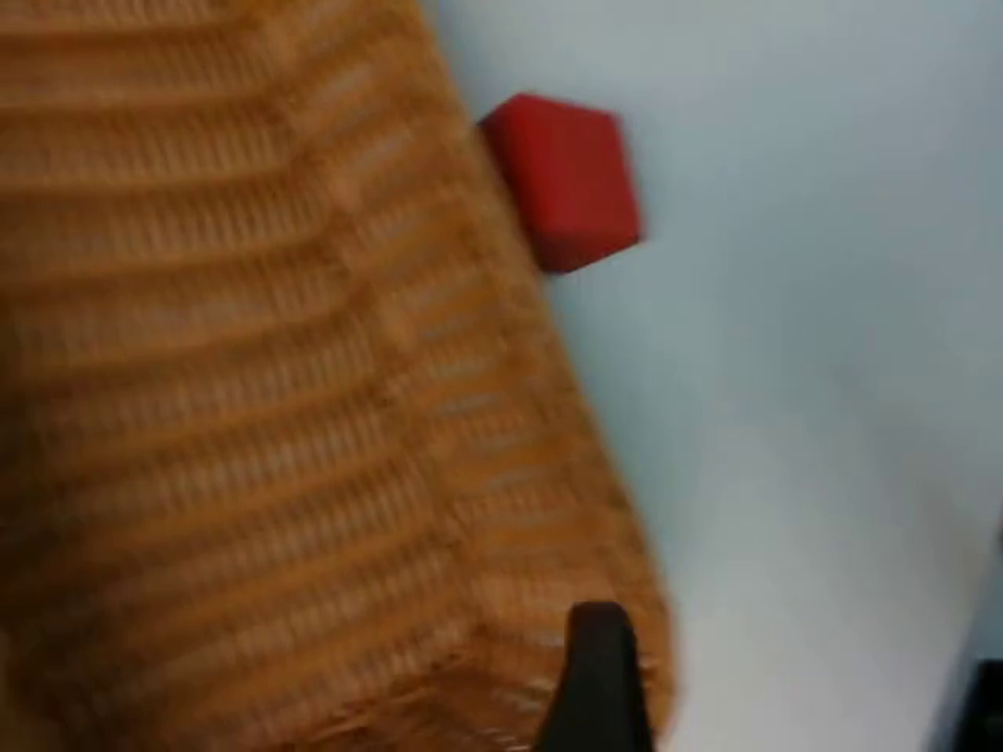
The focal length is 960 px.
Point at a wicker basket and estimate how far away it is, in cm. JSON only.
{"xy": [315, 505], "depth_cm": 30.8}
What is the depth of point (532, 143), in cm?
34.3
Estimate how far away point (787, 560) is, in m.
0.433
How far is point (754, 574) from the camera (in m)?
0.418
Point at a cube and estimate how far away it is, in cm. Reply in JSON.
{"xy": [558, 149], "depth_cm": 34.9}
